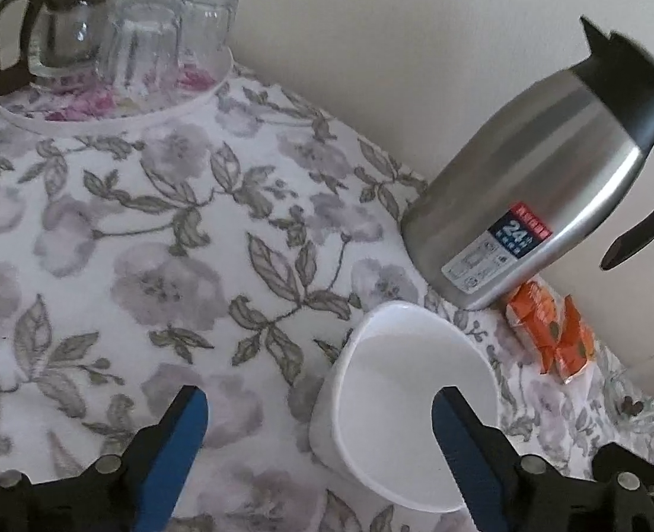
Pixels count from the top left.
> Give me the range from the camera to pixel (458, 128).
14.7 inches
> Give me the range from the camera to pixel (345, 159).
14.0 inches
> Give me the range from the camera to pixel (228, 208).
10.3 inches
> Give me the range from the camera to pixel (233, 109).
13.0 inches
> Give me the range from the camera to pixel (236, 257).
9.5 inches
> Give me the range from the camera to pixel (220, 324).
8.3 inches
